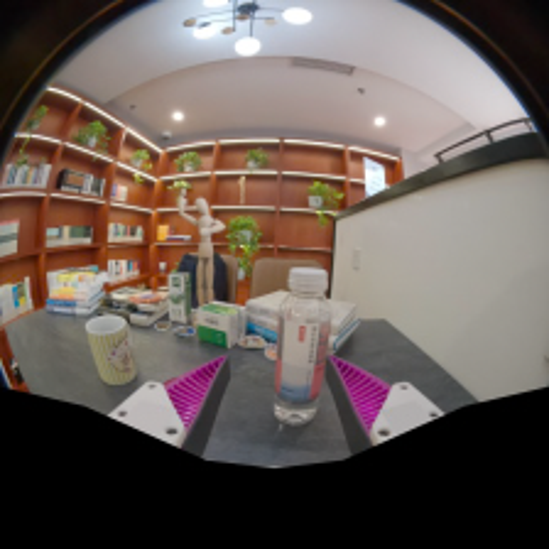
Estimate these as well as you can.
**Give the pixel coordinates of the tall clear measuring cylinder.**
I'd need a view that shows the tall clear measuring cylinder, and this one doesn't.

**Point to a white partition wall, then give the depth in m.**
454,270, 0.3 m

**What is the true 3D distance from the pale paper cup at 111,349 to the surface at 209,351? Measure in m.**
approx. 0.2 m

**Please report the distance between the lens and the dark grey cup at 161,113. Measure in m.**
The camera can't see the dark grey cup from here.

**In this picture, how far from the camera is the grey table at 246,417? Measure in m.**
approx. 0.2 m

